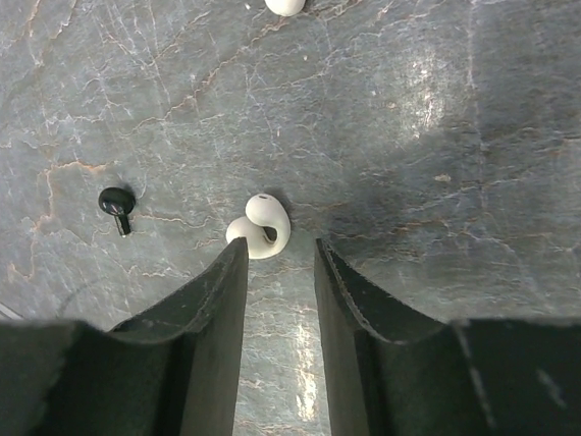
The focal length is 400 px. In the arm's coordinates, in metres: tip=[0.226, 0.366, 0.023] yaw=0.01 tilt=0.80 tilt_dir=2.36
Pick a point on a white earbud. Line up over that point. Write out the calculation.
White earbud: pixel (264, 211)
Going straight down, the gripper lands at: (296, 238)
Offset right in the image ≈ -0.011 m
Offset up in the image ≈ 0.011 m
Image right, in the arm's axes = (cos(yaw), sin(yaw)) = (cos(0.01), sin(0.01)) = (1.000, 0.010)
Image up, in the arm's axes = (-sin(yaw), cos(yaw)) = (-0.010, 1.000)
Move = offset right × image right + offset up × image up = -0.011 × (1.000, 0.010) + 0.011 × (-0.010, 1.000) = (-0.011, 0.011) m
New position = tip + move = (0.226, 0.366) + (-0.011, 0.011) = (0.215, 0.377) m
Length of the move = √((-0.011)² + 0.011²) = 0.016 m
Lined up before the move (within 0.02 m)? 0.016 < 0.02, so yes
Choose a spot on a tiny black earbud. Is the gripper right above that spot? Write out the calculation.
Tiny black earbud: pixel (117, 202)
Going straight down, the gripper lands at: (296, 238)
Offset right in the image ≈ -0.109 m
Offset up in the image ≈ -0.005 m (as if seen from straight overhead; perspective puts the point's pixel above the landing spot)
Image right, in the arm's axes = (cos(yaw), sin(yaw)) = (cos(0.01), sin(0.01)) = (1.000, 0.010)
Image up, in the arm's axes = (-sin(yaw), cos(yaw)) = (-0.010, 1.000)
Move = offset right × image right + offset up × image up = -0.109 × (1.000, 0.010) + (-0.005) × (-0.010, 1.000) = (-0.109, -0.006) m
New position = tip + move = (0.226, 0.366) + (-0.109, -0.006) = (0.117, 0.360) m
Length of the move = √((-0.109)² + (-0.006)²) = 0.109 m
Lined up (within 0.02 m)? 0.109 ≥ 0.02, so no
